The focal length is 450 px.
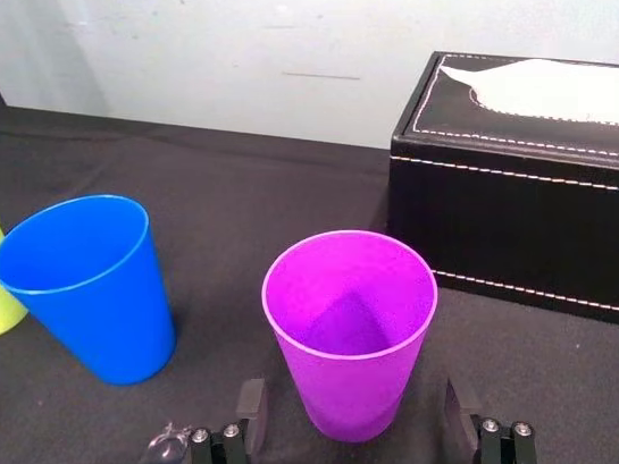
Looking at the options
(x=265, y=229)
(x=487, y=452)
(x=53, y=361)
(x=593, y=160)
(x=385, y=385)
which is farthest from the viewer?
(x=265, y=229)

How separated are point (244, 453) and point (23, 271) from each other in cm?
13.3

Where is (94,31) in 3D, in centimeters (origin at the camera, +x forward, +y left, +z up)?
(74.2, 34.6, 32.4)

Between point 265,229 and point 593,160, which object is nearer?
point 593,160

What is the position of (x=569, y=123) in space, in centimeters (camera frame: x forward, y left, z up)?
(21.7, -12.9, 5.4)

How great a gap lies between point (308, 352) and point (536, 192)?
0.446ft

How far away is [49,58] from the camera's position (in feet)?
2.67

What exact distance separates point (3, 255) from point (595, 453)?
0.27 m

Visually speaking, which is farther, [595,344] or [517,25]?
[517,25]

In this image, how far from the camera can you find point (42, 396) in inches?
9.03

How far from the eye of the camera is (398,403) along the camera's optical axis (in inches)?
7.37

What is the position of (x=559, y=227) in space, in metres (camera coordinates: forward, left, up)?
(0.212, -0.122, 0.002)

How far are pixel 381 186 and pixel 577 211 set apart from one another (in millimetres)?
164

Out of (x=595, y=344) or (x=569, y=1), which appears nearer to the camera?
(x=595, y=344)

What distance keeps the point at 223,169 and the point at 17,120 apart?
268 millimetres

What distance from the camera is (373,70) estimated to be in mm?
616

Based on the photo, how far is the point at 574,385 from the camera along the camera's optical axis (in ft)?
0.69

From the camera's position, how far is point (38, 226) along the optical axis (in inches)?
8.28

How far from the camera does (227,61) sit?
690 mm

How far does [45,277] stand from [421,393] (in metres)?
0.19

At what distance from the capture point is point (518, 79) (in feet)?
0.79

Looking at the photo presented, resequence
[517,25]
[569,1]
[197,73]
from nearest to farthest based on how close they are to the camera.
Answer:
1. [569,1]
2. [517,25]
3. [197,73]

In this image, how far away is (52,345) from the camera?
0.834ft
